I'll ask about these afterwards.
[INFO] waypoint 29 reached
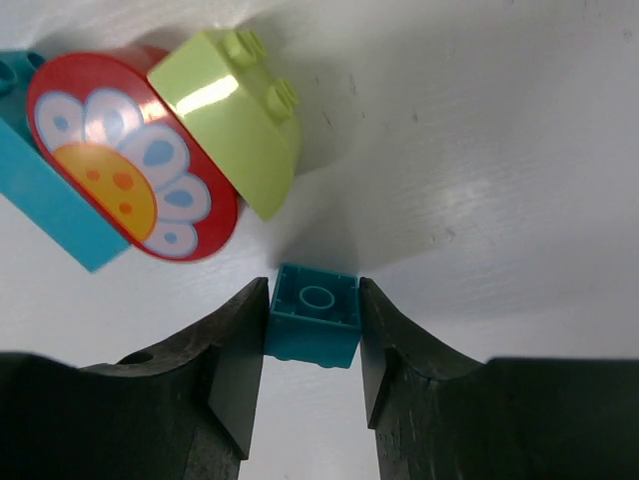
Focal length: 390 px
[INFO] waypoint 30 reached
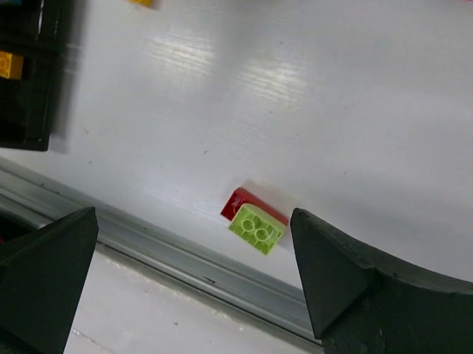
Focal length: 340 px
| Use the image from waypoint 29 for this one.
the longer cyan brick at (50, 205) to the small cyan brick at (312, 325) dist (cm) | 8.6 |
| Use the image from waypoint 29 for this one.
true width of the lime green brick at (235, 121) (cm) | 4.0 |
